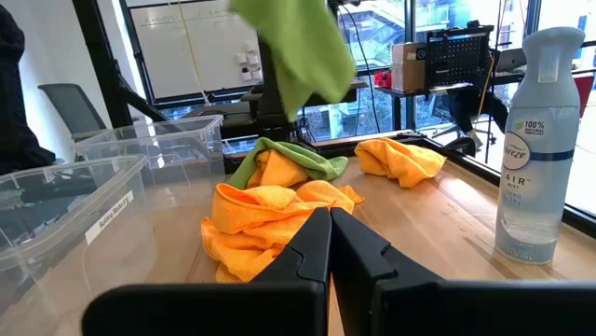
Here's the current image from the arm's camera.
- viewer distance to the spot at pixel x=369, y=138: 89.4 centimeters
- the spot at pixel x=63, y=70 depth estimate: 312.6 centimeters
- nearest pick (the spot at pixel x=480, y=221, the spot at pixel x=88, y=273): the spot at pixel x=88, y=273
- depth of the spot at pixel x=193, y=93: 354.1 centimeters
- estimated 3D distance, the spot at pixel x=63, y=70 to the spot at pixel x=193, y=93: 128.9 centimeters
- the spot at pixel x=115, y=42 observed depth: 333.9 centimeters
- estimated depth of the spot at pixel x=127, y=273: 35.0 centimeters
